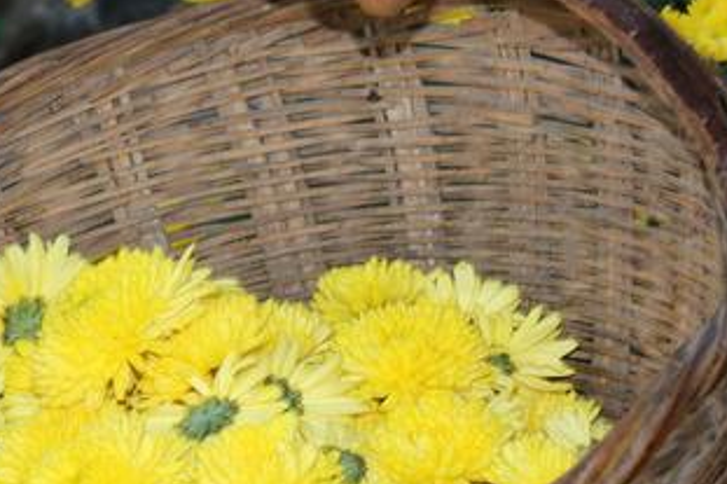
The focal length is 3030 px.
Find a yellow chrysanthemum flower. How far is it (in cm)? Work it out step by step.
Location: (115, 326)
Edge pixels: (36, 393), (190, 256)
Size in the image = √((190 − 36)² + (393 − 256)²) = 206 px
True size ≈ 6.7 cm
Depth = focal length × true size / size in the image = 3030 × 6.7 / 206 = 98.5 cm
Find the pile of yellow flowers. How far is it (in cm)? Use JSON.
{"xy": [176, 468], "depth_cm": 92.6}
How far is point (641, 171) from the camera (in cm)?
100.8
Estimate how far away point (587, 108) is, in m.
1.02
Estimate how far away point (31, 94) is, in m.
1.03
